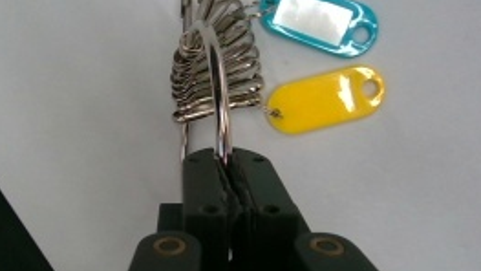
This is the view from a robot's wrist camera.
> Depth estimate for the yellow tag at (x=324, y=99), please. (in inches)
~6.5 inches
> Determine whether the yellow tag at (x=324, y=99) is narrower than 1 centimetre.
no
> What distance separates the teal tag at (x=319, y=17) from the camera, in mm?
~160 millimetres
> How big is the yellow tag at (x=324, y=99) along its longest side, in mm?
~47 millimetres
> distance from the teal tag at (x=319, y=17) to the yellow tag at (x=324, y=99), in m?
~0.033 metres
